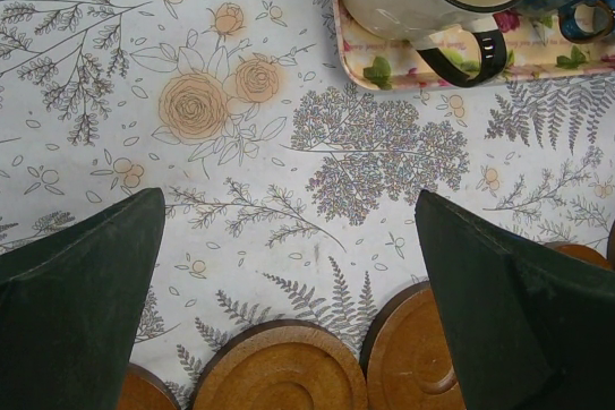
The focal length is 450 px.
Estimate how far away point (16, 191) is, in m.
0.230
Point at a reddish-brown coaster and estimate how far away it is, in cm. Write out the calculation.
Position in the image: (284, 367)
Opposite edges: (205, 368), (359, 368)
Apparent size = 359 − 205 = 154 px
Real size ≈ 9.5 cm
Distance from the camera = focal length × real size ÷ apparent size = 450 × 9.5 ÷ 154 = 27.8 cm
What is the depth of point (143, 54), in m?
0.249
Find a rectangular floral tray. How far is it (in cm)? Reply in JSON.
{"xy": [377, 63], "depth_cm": 28.8}
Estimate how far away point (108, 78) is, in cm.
24.4
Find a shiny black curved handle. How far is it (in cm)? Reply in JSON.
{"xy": [493, 50], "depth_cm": 22.2}
